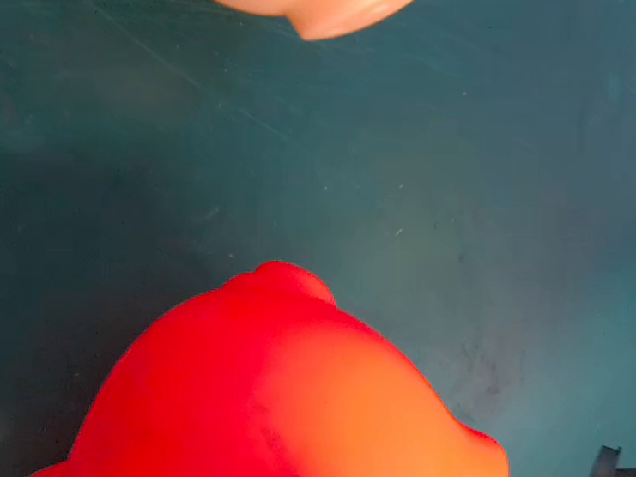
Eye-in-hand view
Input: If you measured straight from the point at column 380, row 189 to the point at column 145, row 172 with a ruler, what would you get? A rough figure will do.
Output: 0.10 m
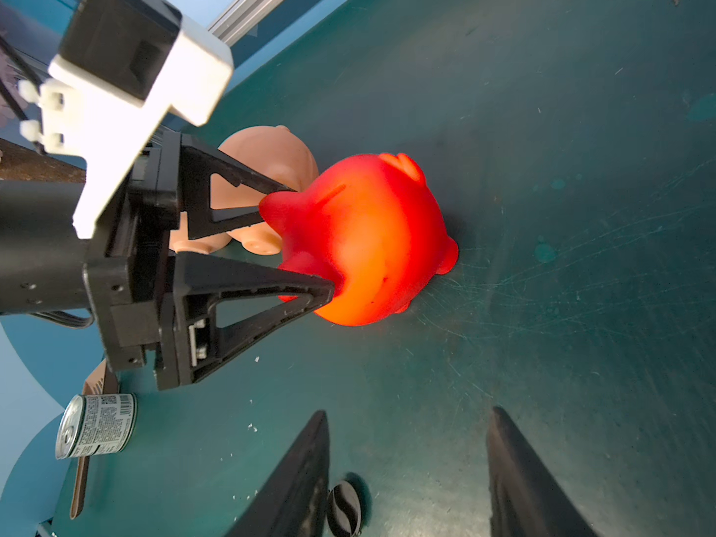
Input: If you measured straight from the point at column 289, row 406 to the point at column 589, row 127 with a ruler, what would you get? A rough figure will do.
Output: 0.33 m
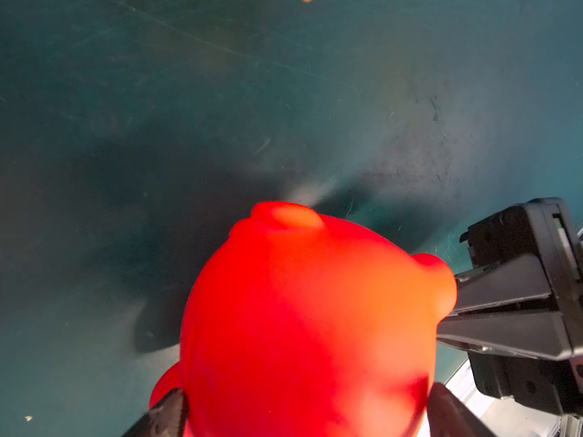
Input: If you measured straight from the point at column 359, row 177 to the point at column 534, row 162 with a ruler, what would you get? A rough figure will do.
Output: 0.23 m
